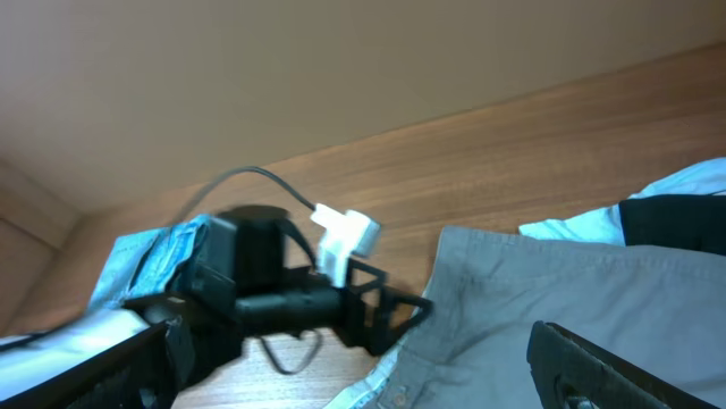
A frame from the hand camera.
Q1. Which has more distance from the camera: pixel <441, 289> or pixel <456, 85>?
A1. pixel <456, 85>

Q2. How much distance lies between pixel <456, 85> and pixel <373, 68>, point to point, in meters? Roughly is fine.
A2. 0.14 m

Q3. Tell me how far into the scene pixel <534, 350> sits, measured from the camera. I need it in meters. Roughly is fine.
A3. 0.09 m

